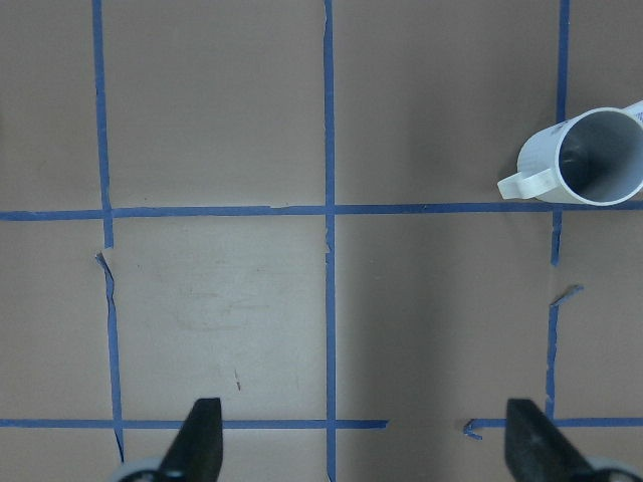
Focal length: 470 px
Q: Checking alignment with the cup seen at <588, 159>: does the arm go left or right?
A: right
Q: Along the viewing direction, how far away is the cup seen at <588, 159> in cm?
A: approx. 48.4 cm
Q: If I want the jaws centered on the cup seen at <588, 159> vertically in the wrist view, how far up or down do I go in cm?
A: up 10.7 cm
